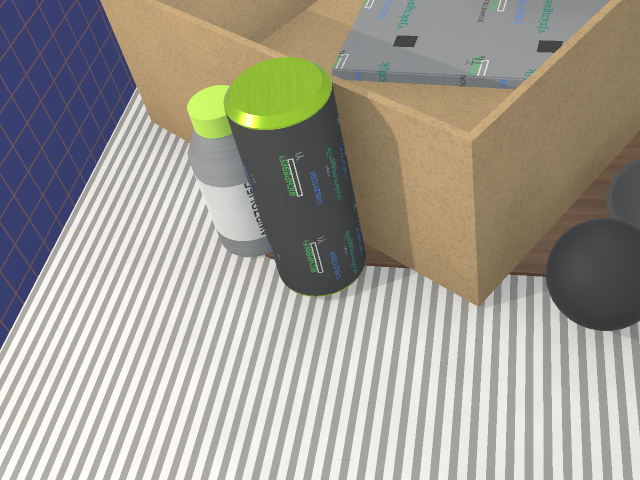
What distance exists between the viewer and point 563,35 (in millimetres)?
564

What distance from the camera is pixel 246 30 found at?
0.625m

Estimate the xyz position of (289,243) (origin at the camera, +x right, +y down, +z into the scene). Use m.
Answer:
(-0.016, 0.002, 0.422)

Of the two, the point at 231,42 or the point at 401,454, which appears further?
the point at 231,42

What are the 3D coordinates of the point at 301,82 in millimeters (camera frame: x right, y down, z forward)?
(-9, -75, 374)

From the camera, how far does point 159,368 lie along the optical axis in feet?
1.468

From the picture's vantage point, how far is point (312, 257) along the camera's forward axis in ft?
1.404

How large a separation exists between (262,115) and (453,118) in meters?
0.213

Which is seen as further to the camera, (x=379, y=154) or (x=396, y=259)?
(x=396, y=259)

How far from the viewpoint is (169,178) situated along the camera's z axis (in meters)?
0.557

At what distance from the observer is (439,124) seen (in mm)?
358

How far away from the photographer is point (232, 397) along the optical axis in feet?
1.398

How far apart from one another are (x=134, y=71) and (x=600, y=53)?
0.317 meters

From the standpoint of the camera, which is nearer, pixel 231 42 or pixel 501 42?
pixel 231 42

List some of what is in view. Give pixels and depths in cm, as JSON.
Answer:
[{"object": "ball", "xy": [597, 274], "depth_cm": 37.4}]

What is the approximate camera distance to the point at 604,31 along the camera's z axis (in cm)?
39.9

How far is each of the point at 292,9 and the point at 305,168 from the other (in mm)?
312

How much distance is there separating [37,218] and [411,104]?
55.2 centimetres
